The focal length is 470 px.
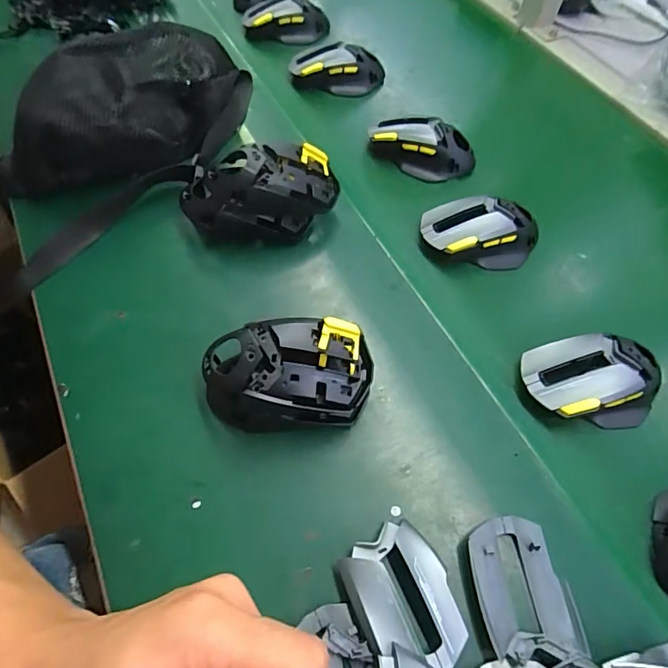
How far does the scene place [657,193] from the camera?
2.033 feet

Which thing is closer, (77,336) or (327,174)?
(77,336)

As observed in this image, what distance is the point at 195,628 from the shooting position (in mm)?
164

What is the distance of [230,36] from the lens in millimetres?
619

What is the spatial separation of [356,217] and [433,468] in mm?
248

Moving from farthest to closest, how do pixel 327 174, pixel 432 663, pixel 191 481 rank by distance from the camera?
pixel 327 174, pixel 191 481, pixel 432 663

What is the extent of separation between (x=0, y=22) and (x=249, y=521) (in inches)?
27.99

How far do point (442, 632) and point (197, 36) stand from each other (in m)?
0.583

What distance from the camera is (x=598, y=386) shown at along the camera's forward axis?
13.82 inches

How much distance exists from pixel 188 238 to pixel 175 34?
0.230 m

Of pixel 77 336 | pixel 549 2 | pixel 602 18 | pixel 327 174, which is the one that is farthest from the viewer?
pixel 602 18

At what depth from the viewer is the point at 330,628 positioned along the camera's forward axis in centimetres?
28.3

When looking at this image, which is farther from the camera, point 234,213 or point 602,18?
point 602,18

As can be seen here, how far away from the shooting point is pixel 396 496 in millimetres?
333

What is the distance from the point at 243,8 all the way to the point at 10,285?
78.5cm

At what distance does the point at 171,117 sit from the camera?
0.470m

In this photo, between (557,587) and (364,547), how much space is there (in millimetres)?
122

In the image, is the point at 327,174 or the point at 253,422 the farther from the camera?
the point at 327,174

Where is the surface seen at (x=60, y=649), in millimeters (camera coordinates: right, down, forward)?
(-104, 119, 180)

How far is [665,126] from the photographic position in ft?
1.873

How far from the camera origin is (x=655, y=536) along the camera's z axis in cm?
33.2

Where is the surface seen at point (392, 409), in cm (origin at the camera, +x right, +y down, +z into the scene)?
(4.5, 5.8, 36.8)

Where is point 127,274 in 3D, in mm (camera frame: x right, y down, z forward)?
(-186, -54, 420)
